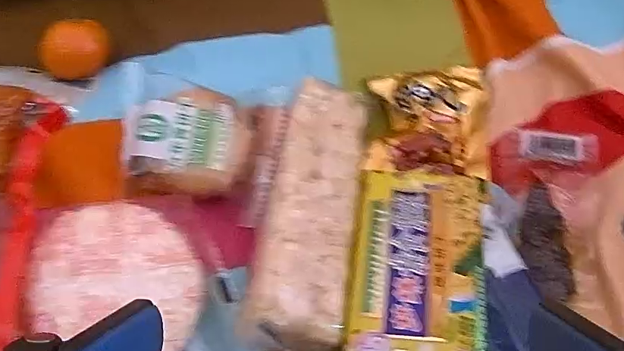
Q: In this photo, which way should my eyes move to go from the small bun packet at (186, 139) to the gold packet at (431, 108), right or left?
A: right
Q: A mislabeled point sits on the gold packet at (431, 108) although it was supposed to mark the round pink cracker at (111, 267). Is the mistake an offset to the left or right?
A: right
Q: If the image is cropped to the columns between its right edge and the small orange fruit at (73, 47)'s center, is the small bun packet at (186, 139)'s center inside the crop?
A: yes
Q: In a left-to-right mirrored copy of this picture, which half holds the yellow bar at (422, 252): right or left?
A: left
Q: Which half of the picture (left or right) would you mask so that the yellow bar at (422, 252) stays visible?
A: left
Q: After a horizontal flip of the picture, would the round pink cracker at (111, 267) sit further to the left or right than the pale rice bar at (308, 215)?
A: right
